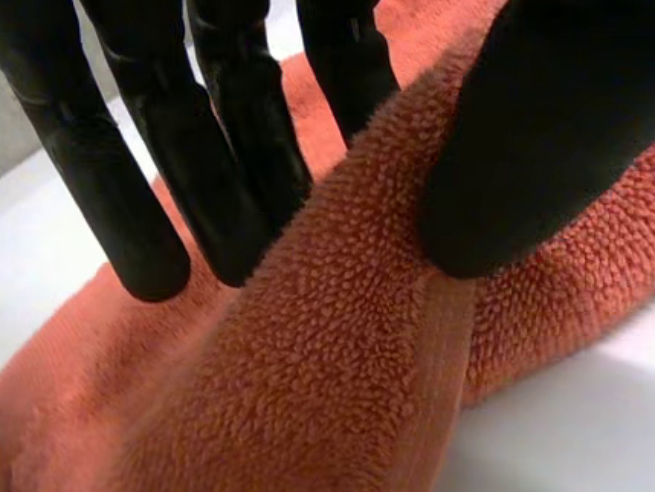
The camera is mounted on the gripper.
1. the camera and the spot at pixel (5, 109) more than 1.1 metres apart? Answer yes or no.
No.
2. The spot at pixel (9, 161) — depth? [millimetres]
Estimated at 571 millimetres.
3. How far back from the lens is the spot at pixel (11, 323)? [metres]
It's 0.255 metres away.
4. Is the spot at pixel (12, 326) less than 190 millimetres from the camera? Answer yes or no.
No.
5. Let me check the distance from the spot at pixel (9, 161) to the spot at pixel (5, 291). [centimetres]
The distance is about 33.5 centimetres.
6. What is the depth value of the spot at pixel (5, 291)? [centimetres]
The camera is 28.7 centimetres from the spot at pixel (5, 291).
